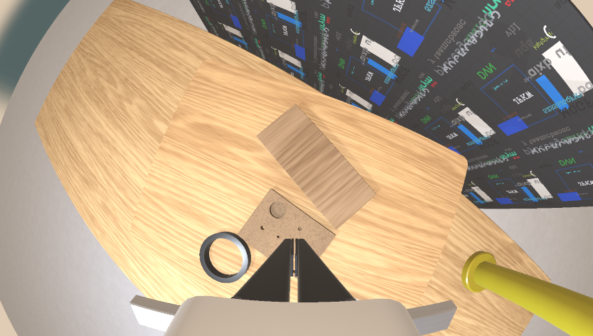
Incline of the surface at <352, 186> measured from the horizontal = 0 degrees
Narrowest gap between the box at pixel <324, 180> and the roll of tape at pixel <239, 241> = 14 cm
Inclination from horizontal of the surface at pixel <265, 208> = 0 degrees
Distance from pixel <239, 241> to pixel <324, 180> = 18 cm
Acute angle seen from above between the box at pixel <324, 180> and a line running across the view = 50 degrees
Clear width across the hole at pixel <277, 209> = 3 cm
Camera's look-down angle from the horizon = 81 degrees
